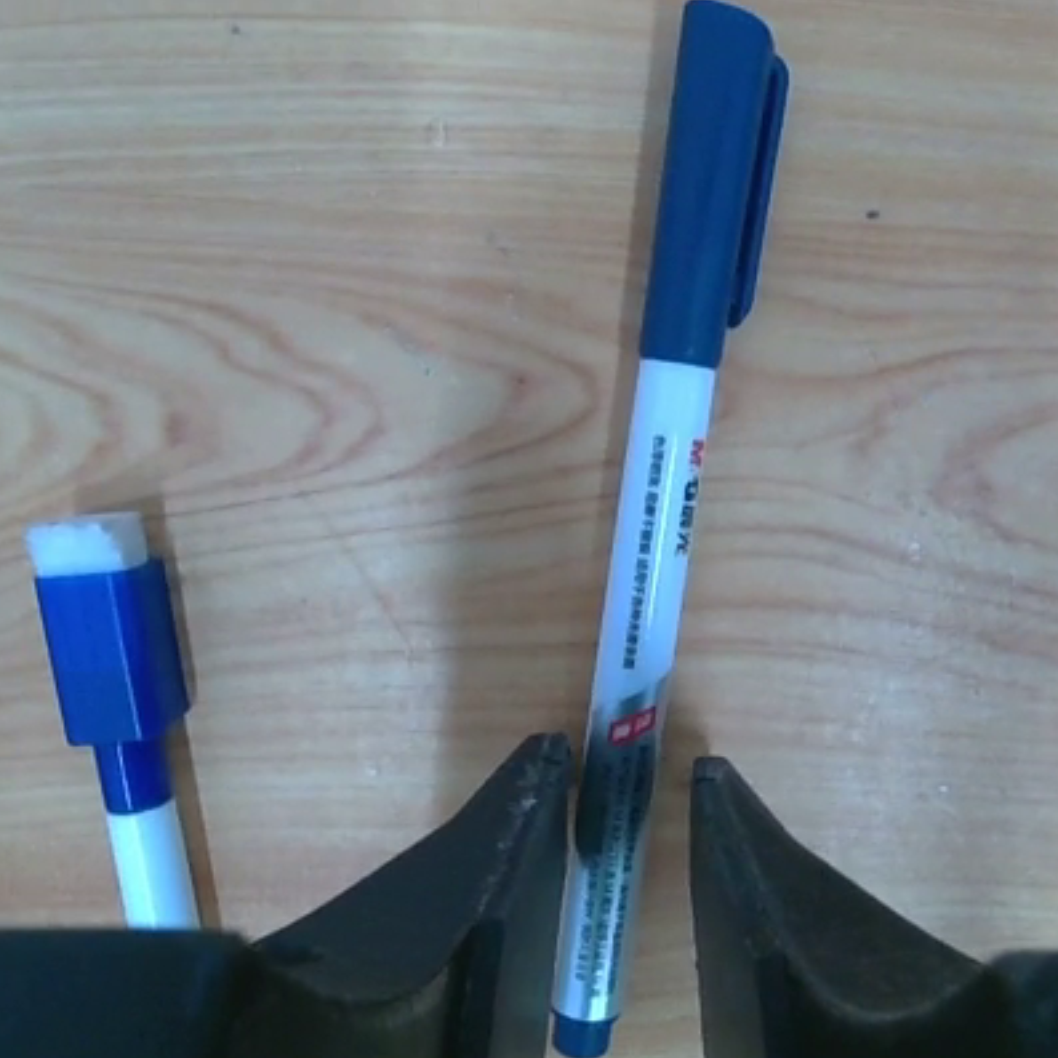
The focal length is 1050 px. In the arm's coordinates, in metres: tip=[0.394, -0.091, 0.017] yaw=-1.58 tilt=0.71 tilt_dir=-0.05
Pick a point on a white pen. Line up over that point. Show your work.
White pen: at (728, 83)
Where the gripper would land: (624, 767)
Gap right in the picture ≈ 0.010 m
Gap up in the picture ≈ 0.088 m
Picture right, in the arm's axes = (cos(yaw), sin(yaw)) = (cos(-1.58), sin(-1.58)) = (-0.009, -1.000)
Picture up, in the arm's axes = (-sin(yaw), cos(yaw)) = (1.000, -0.009)
Move = gap right × picture right + gap up × picture up = 0.010 × (-0.009, -1.000) + 0.088 × (1.000, -0.009) = (0.088, -0.011) m
New position = tip + move = (0.394, -0.091) + (0.088, -0.011) = (0.482, -0.102) m
Distance to move = √(0.088² + (-0.011)²) = 0.089 m
Lined up to begin with (within 0.02 m)? 0.089 ≥ 0.02, so no
